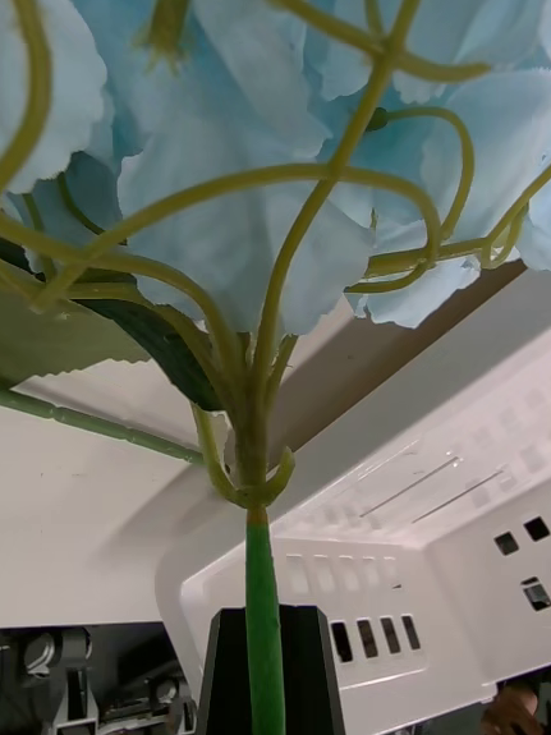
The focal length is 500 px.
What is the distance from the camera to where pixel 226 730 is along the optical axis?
0.07 m

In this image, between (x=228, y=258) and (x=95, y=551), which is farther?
(x=95, y=551)

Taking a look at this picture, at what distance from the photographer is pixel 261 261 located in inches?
2.79

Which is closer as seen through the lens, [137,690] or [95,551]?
[95,551]

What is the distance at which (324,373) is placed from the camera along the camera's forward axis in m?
0.19

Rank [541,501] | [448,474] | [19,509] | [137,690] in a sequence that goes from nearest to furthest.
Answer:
[19,509] → [448,474] → [541,501] → [137,690]

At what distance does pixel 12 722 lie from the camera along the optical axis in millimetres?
1933

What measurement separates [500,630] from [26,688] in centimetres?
231.7

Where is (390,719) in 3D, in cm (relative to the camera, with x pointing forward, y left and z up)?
(30.3, -7.0, -21.4)

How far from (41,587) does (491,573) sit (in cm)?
32.0

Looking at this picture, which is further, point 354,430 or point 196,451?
point 196,451

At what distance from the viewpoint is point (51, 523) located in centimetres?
23.0

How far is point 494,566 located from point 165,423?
0.31 m

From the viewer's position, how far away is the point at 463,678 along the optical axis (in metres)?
0.36

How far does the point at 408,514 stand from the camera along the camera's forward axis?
0.34 metres

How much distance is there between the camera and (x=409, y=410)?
0.17 metres

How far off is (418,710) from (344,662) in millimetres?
67

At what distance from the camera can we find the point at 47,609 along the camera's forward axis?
320mm

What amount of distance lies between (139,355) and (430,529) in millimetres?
310

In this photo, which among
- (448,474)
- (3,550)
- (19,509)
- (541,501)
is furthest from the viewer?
(541,501)

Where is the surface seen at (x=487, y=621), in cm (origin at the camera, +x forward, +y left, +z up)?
(38.1, -16.1, -19.3)

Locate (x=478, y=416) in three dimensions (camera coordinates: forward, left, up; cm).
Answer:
(25.1, -10.0, -2.4)

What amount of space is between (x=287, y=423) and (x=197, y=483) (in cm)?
5.7
